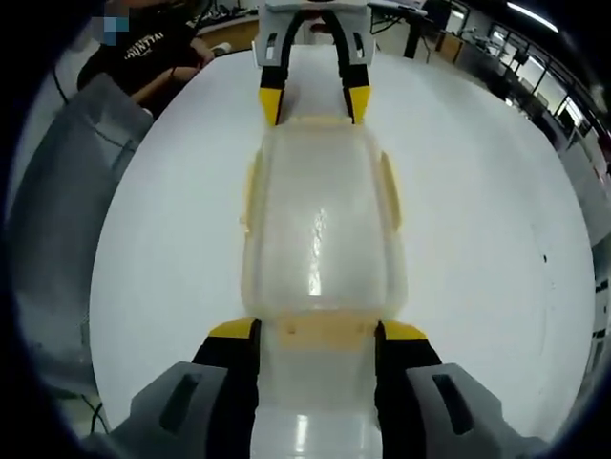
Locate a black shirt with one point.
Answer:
[143, 53]

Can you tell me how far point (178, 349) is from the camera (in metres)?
0.111

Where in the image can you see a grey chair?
(67,201)

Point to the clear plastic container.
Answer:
(320, 225)

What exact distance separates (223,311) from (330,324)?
74mm

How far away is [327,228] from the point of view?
0.459ft

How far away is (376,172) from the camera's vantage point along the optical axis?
0.162m

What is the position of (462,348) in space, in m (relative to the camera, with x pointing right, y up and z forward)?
(0.120, -0.093, 0.110)

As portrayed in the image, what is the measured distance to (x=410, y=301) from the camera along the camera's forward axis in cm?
12.7

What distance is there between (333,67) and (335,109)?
0.483ft

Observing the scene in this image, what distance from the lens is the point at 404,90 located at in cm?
23.3

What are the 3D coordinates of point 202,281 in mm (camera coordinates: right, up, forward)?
(-83, -36, 132)

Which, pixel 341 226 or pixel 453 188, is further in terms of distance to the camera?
pixel 453 188

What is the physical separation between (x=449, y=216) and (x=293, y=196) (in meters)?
0.137

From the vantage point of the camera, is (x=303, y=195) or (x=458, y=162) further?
(x=458, y=162)

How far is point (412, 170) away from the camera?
0.555ft

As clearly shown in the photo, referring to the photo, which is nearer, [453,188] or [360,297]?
[360,297]

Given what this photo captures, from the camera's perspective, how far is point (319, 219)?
0.142m

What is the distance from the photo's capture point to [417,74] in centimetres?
27.4

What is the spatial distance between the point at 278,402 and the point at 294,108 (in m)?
0.279
